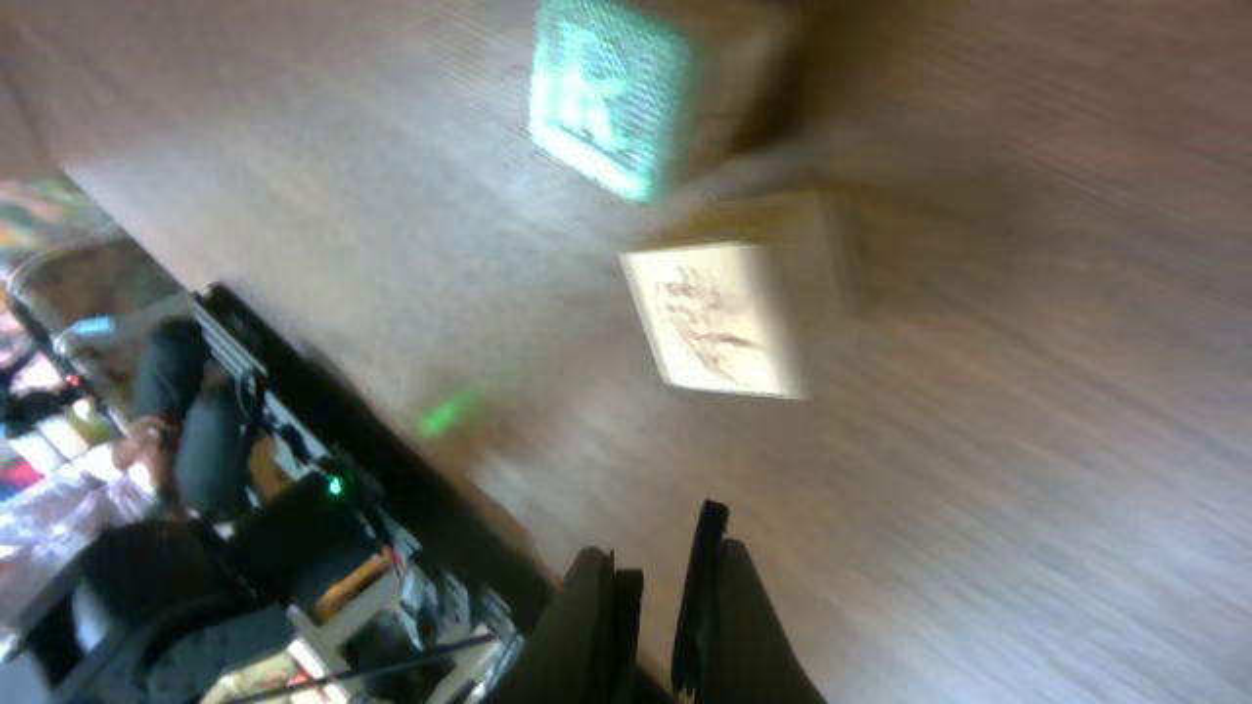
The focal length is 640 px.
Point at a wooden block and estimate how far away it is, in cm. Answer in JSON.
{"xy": [654, 75], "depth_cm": 10.2}
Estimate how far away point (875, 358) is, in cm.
13.7
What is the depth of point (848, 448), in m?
0.155
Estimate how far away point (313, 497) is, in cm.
35.1
